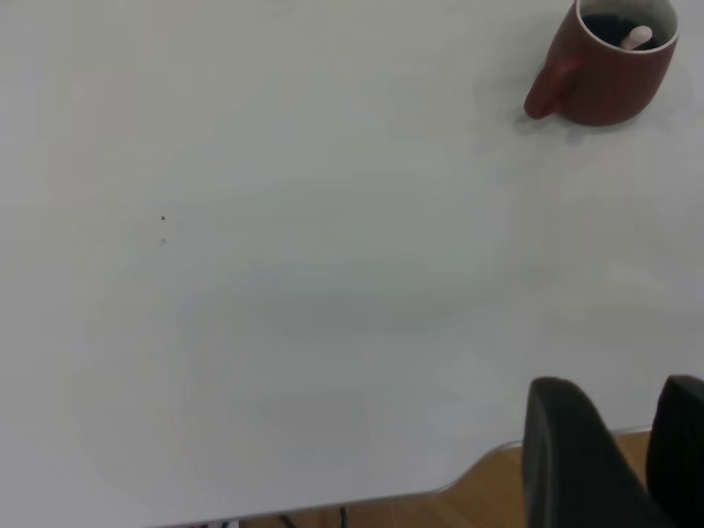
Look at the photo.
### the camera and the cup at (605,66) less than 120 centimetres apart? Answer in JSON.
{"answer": true}

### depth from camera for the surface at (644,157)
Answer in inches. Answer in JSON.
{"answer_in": 21.8}

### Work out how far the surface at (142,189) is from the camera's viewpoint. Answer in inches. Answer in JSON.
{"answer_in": 21.4}

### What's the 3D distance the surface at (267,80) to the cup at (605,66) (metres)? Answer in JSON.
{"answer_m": 0.278}

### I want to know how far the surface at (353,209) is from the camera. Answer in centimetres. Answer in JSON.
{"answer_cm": 53.4}

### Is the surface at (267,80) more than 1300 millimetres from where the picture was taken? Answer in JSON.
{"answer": false}

